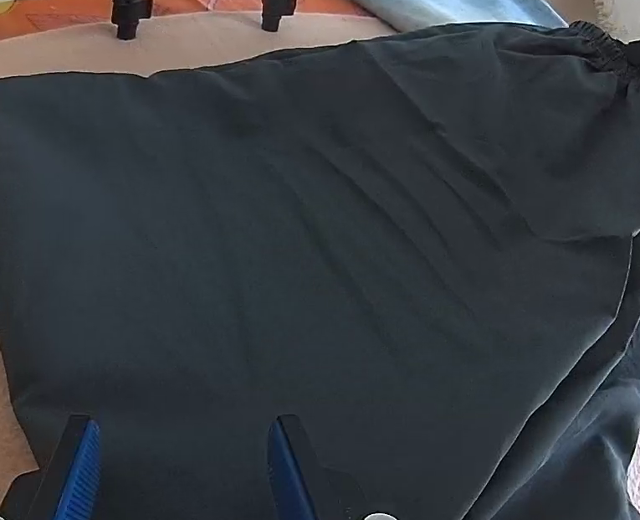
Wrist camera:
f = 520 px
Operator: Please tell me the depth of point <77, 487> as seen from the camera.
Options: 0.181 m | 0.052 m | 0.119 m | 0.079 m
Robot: 0.079 m
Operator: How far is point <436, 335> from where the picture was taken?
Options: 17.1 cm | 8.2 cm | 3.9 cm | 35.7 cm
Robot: 17.1 cm
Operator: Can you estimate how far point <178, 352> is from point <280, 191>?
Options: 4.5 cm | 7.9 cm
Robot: 7.9 cm
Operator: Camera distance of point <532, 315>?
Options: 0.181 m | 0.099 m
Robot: 0.181 m
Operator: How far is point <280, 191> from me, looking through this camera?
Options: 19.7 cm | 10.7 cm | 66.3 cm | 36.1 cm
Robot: 19.7 cm
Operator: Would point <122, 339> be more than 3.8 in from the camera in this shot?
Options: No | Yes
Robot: Yes
